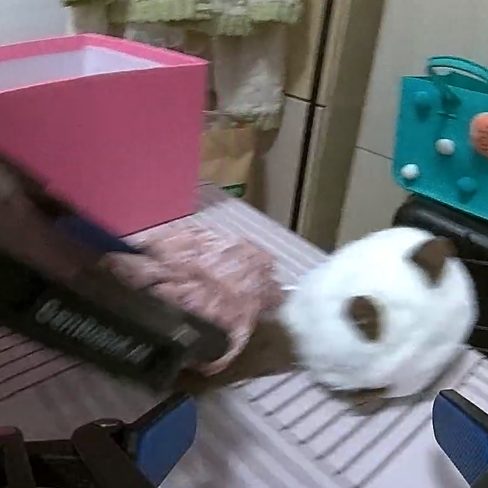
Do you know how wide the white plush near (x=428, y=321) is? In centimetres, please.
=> About 7.1 cm
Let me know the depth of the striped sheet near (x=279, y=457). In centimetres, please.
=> About 18.6 cm
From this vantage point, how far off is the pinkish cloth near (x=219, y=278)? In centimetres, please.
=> About 21.0 cm
